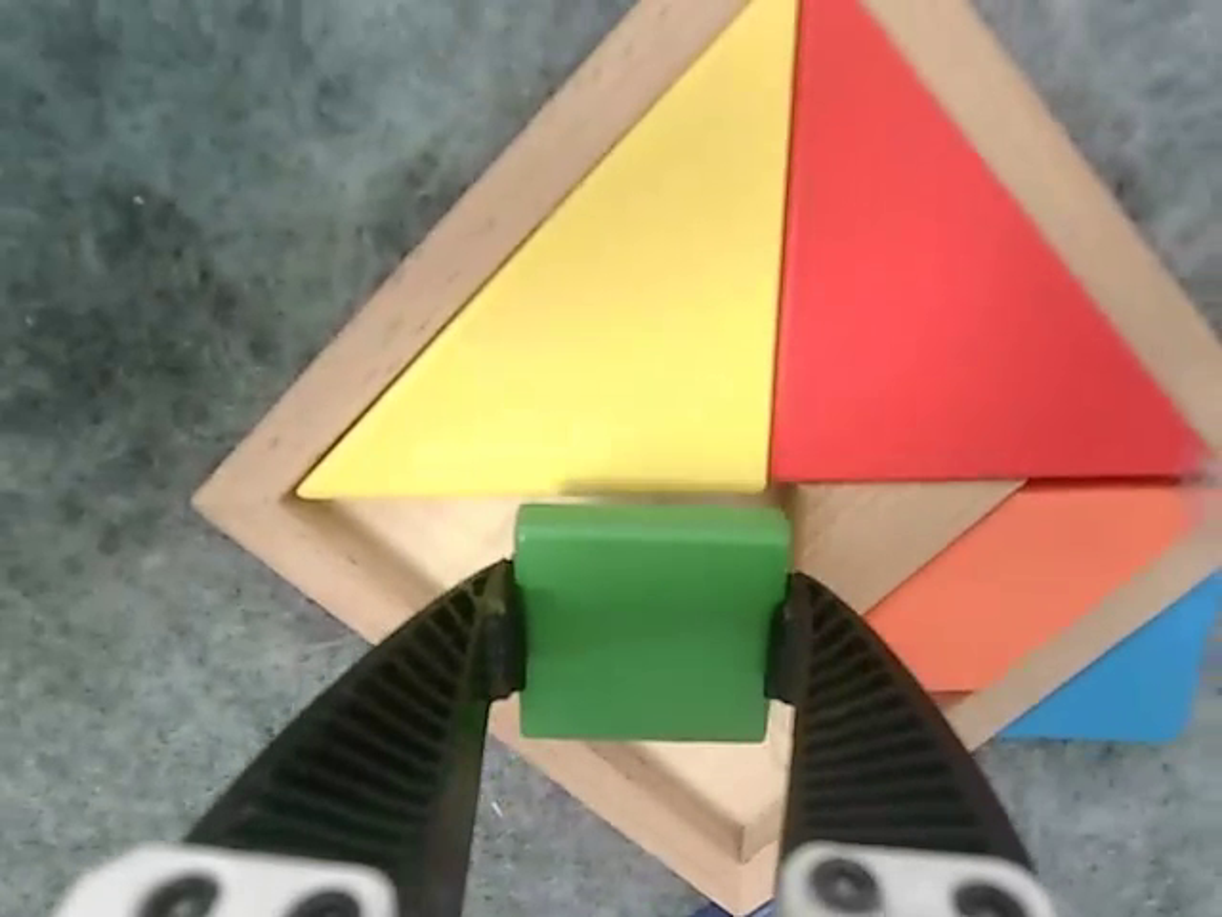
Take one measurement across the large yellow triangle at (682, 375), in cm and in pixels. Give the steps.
Actual size ~ 4.5 cm
Edges: (533, 235), (768, 456)
Size in pixels = sqrt((768 - 533)**2 + (456 - 235)**2) = 323 px
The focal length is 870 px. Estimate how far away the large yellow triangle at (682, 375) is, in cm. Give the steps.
Distance = focal length * actual size / size in pixels = 870 * 4.5 / 323 = 12.1 cm
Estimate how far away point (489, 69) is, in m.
0.118
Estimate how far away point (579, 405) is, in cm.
12.3
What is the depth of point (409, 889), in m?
0.076
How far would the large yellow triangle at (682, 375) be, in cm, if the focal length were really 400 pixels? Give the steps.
Distance = focal length * actual size / size in pixels = 400 * 4.5 / 323 = 5.6 cm
